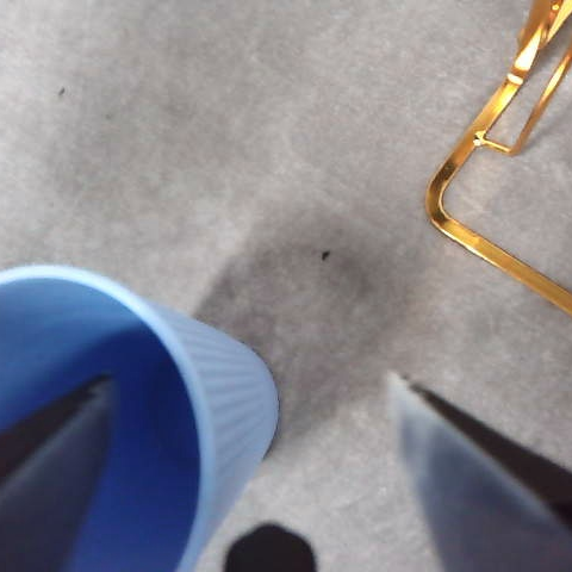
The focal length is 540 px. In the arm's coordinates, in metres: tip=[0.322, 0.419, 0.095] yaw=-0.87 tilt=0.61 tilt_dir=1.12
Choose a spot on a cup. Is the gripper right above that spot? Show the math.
Cup: at (53, 359)
Where the gripper would land: (262, 388)
Gap right in the picture ≈ -0.069 m
Gap up in the picture ≈ 0.008 m
Picture right, in the arm's axes = (cos(yaw), sin(yaw)) = (cos(-0.87), sin(-0.87)) = (0.645, -0.764)
Picture up, in the arm's axes = (-sin(yaw), cos(yaw)) = (0.764, 0.645)
Move = gap right * picture right + gap up * picture up = -0.069 * (0.645, -0.764) + 0.008 * (0.764, 0.645) = (-0.038, 0.058) m
Target = tip + move = (0.322, 0.419) + (-0.038, 0.058) = (0.284, 0.477) m
Length of the move = sqrt((-0.038)^2 + 0.058^2) = 0.069 m
Lined up (within 0.02 m)? 0.069 >= 0.02, so no
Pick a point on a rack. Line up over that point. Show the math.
Rack: at (504, 255)
Where the gripper would land: (262, 388)
Gap right in the picture ≈ 0.068 m
Gap up in the picture ≈ 0.046 m
Picture right, in the arm's axes = (cos(yaw), sin(yaw)) = (cos(-0.87), sin(-0.87)) = (0.645, -0.764)
Picture up, in the arm's axes = (-sin(yaw), cos(yaw)) = (0.764, 0.645)
Move = gap right * picture right + gap up * picture up = 0.068 * (0.645, -0.764) + 0.046 * (0.764, 0.645) = (0.079, -0.022) m
Target = tip + move = (0.322, 0.419) + (0.079, -0.022) = (0.401, 0.397) m
Length of the move = sqrt(0.079^2 + (-0.022)^2) = 0.082 m
Lined up before moving (within 0.02 m)? 0.082 >= 0.02, so no
